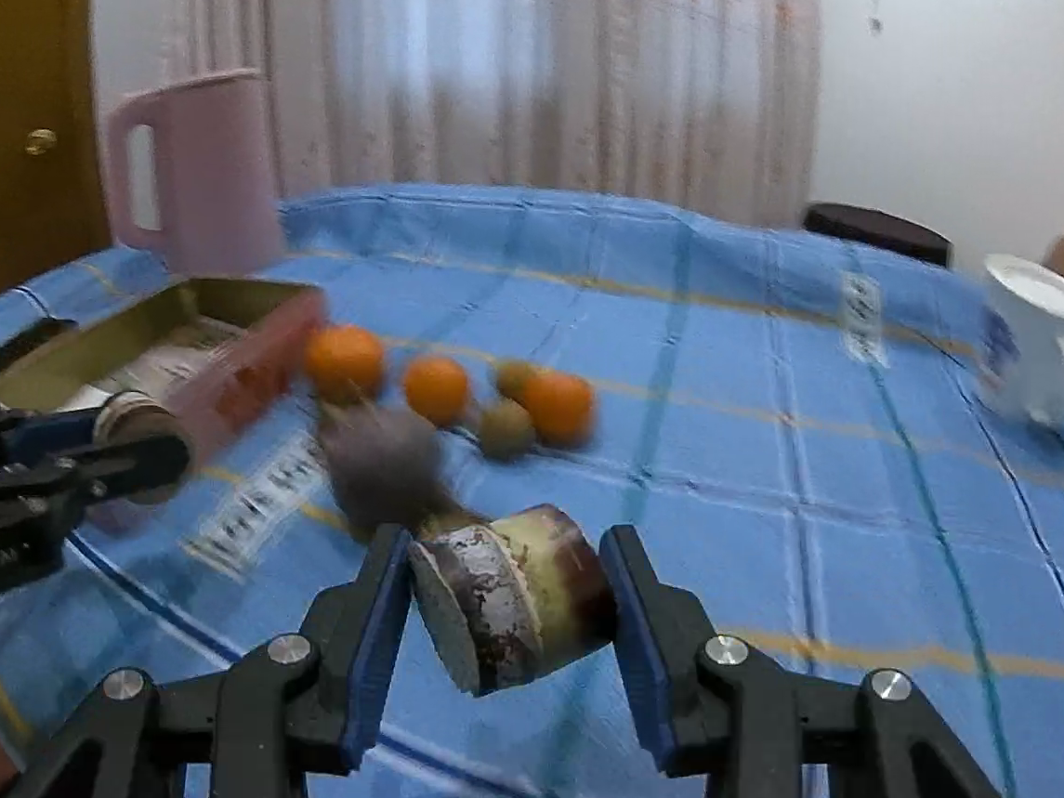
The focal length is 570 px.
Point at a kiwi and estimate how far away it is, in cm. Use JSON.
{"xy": [503, 429], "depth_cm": 26.7}
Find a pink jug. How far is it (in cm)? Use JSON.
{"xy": [214, 178], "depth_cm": 48.7}
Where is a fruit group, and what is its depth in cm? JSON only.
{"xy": [343, 359], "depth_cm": 30.6}
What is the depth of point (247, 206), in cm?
51.9
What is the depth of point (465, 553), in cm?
9.8
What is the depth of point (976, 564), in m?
0.184
